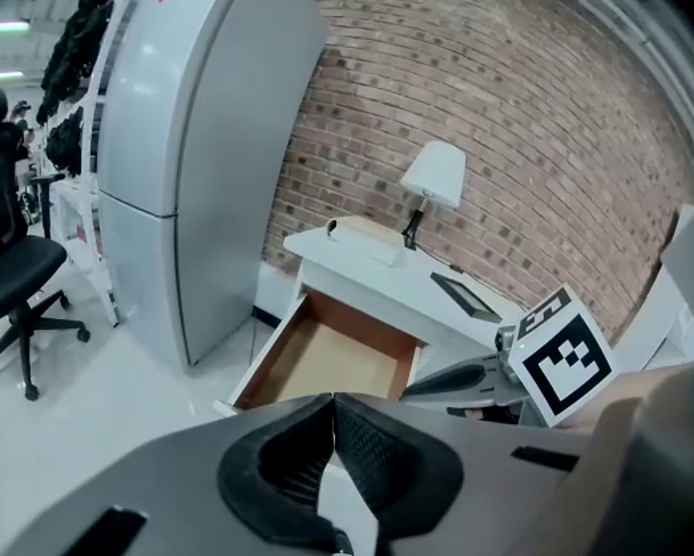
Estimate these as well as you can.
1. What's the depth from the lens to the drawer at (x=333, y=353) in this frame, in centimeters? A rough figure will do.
47cm
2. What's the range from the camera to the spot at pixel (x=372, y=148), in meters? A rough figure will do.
0.77m
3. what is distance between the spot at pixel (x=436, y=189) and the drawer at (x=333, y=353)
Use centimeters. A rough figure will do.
56cm
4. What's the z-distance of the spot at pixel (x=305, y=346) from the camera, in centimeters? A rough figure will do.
46cm
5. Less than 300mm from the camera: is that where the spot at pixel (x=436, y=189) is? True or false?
false
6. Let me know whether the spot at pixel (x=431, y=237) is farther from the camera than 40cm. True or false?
true
